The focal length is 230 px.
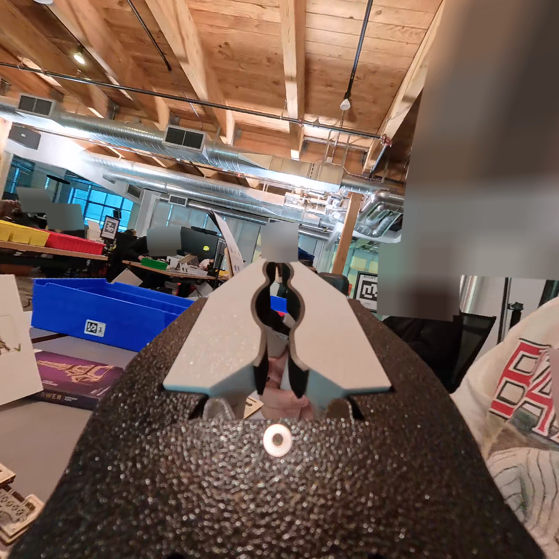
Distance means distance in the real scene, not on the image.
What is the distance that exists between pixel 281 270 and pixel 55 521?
0.105 meters

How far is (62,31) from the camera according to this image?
308.9cm

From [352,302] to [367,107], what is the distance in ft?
12.904

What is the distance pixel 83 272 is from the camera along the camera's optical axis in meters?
4.470

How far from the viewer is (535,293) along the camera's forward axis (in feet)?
6.733

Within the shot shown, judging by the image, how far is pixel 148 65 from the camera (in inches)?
131.51

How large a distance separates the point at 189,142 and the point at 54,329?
13.072 feet

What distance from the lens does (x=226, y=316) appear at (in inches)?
3.44

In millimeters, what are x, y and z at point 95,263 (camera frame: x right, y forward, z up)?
(-3259, 4164, 282)

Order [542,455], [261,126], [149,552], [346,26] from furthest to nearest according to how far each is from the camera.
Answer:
1. [261,126]
2. [346,26]
3. [542,455]
4. [149,552]

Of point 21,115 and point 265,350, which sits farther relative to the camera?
point 21,115

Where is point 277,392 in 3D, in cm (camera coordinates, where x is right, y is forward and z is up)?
(-0.3, 24.3, -11.7)

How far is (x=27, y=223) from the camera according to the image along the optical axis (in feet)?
6.029

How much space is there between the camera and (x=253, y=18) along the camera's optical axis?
2332mm

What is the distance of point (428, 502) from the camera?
0.042 m

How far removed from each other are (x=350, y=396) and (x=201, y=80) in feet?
12.969

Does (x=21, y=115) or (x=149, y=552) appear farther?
(x=21, y=115)
